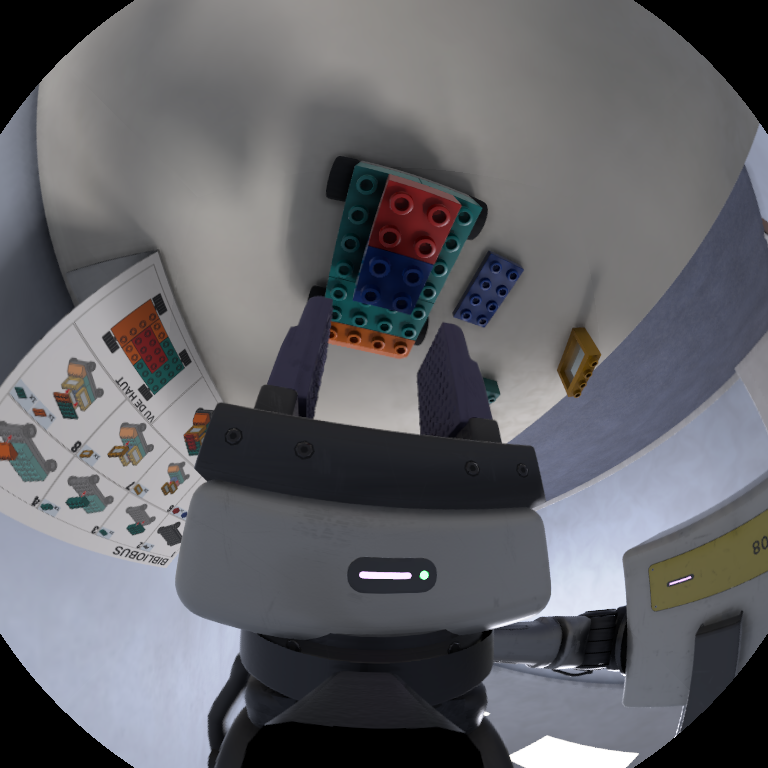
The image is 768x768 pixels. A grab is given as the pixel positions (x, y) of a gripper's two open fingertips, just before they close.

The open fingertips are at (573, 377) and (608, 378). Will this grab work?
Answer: No

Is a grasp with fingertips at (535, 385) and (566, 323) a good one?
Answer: No

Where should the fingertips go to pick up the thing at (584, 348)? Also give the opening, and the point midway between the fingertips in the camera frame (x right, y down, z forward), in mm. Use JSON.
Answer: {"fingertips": [[544, 368], [601, 346]], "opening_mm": 71, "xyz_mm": [196, -27, 237]}

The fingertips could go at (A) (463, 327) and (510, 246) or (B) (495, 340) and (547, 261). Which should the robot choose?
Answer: A

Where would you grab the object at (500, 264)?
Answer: [[457, 278], [512, 301]]

